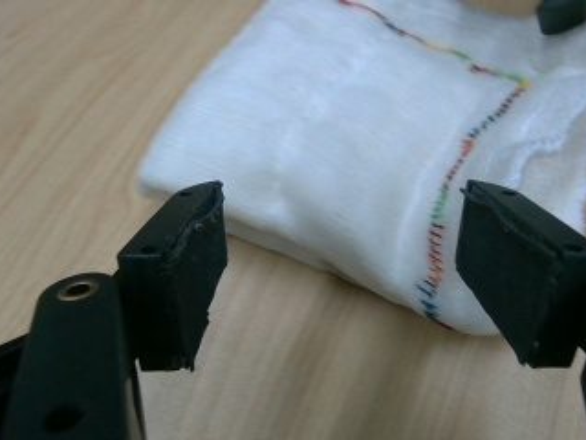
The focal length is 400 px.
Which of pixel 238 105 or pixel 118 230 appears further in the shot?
pixel 118 230

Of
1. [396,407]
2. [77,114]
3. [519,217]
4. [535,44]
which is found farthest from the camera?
[77,114]

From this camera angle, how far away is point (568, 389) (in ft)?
0.368

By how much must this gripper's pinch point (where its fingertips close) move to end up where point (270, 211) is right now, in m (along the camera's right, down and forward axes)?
(-0.018, 0.002, 0.020)

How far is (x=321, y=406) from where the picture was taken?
12.1 centimetres

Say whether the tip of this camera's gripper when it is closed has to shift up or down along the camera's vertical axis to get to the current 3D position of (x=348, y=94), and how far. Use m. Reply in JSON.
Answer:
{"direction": "up", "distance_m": 0.038}

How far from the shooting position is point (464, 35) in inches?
6.18

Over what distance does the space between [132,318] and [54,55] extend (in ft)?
0.682

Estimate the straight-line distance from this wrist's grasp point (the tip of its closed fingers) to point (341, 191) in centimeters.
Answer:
1.4

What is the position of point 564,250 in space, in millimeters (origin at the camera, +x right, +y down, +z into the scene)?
(46, 5, 65)

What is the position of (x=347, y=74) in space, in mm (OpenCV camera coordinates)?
(19, -52, 140)

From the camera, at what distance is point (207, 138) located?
0.131 meters

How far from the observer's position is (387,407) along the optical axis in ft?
0.386

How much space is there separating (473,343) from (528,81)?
0.092 metres

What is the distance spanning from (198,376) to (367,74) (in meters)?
0.117

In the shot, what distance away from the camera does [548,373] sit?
0.115 meters

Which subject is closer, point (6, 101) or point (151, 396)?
point (151, 396)

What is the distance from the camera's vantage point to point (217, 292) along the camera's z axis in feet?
0.470

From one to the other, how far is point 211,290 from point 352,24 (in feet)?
0.394

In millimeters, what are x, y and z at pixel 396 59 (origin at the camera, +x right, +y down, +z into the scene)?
(38, -59, 144)

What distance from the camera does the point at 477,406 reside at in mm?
114

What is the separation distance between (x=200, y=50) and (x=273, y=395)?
170mm

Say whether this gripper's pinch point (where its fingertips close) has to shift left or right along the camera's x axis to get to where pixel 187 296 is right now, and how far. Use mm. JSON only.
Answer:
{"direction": "left", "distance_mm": 32}

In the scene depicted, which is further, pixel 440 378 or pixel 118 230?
pixel 118 230

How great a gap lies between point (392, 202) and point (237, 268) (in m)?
0.062

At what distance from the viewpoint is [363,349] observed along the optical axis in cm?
12.7

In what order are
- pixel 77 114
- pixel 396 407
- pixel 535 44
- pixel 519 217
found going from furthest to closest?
pixel 77 114
pixel 535 44
pixel 396 407
pixel 519 217
